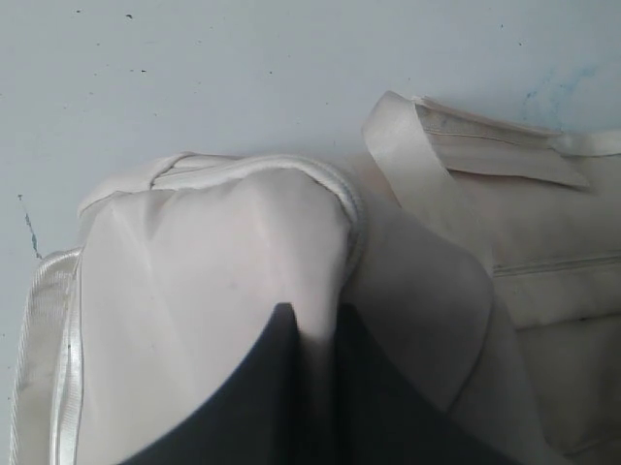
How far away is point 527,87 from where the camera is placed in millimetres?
392

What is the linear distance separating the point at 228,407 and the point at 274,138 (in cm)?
26.4

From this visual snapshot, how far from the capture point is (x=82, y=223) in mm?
272

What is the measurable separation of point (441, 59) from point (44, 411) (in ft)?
1.16

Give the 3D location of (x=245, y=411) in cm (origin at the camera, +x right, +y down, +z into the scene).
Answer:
(-0.9, 3.0, 7.2)

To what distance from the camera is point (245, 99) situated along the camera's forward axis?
334mm

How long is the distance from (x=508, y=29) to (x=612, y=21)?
0.373 feet

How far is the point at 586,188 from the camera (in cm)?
32.7

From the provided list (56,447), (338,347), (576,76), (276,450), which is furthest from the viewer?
(576,76)

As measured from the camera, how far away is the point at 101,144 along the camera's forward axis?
29.9 centimetres

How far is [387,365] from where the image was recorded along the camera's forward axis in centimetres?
8.7

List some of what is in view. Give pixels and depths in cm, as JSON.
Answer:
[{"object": "white table", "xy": [244, 68], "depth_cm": 34.4}]

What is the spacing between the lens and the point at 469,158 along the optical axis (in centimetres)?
31.6

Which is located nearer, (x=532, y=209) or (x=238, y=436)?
(x=238, y=436)

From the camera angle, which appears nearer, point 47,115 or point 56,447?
point 56,447

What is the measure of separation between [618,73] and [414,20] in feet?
0.62

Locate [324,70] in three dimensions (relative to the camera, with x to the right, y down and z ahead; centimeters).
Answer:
(1.2, -10.5, 35.7)

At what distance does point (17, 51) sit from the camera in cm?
31.4
